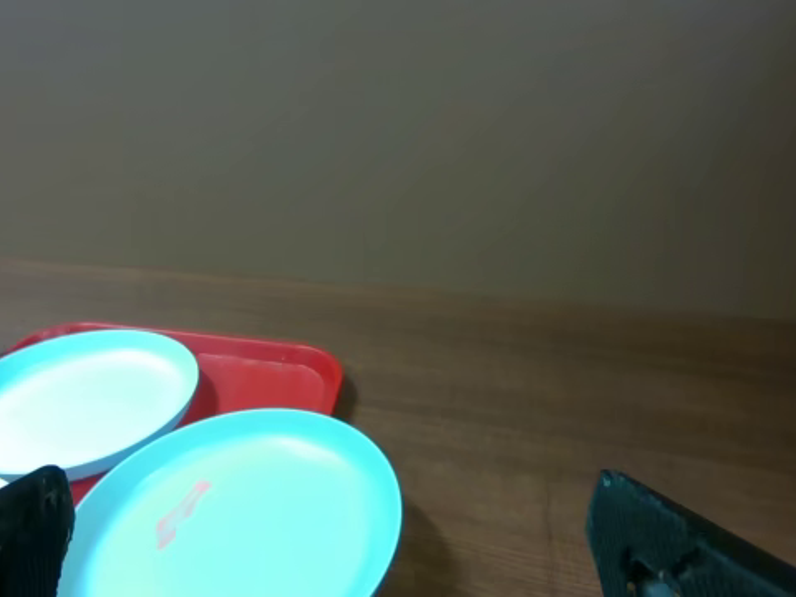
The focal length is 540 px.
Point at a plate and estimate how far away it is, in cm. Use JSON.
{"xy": [247, 511], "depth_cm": 31.6}
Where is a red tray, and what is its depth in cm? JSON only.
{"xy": [259, 373], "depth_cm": 46.2}
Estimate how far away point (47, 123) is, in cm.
64.2
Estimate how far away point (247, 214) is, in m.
0.636
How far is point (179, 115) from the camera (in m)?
0.603
